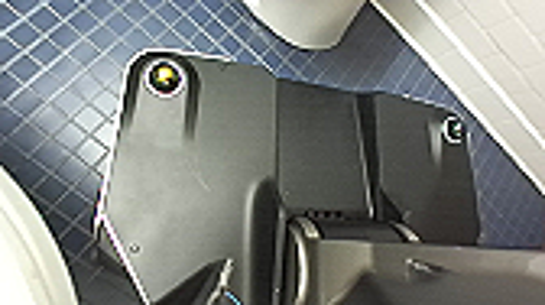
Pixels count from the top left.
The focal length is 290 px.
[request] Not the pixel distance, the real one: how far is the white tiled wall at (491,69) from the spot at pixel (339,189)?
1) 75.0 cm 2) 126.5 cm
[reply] 1
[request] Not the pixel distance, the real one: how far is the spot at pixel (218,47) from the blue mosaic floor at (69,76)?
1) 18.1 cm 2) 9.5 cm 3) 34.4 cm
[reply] 3
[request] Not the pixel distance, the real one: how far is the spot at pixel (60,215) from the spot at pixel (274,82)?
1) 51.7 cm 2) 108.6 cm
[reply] 1
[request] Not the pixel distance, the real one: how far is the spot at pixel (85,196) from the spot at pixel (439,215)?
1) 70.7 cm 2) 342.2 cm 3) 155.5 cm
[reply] 1
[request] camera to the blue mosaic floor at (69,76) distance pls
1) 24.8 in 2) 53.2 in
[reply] 1
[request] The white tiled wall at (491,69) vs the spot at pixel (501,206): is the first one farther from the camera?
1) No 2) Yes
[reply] 1
